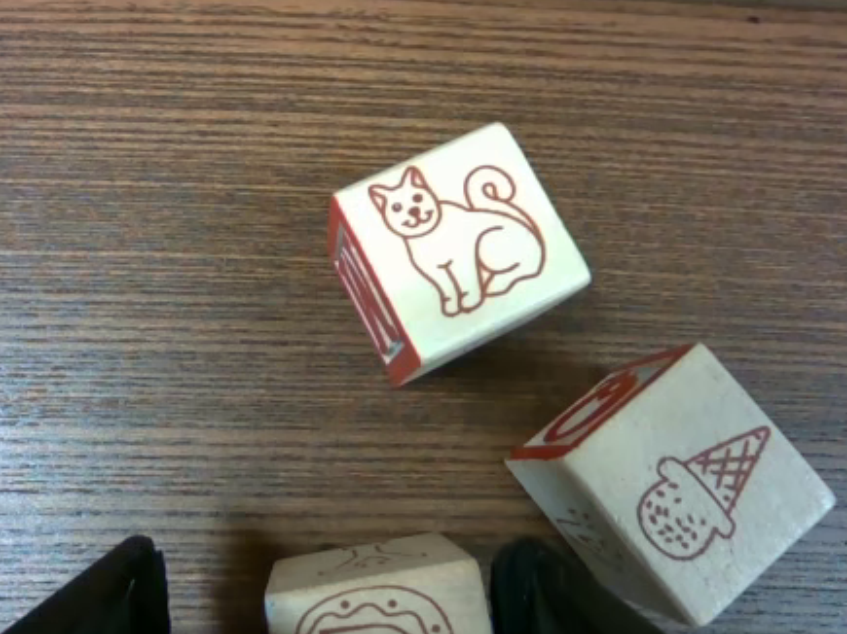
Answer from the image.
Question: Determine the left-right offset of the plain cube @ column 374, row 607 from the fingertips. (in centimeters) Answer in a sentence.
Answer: Compared with the fingertips, the plain cube @ column 374, row 607 sits off to the side by 0.6cm right.

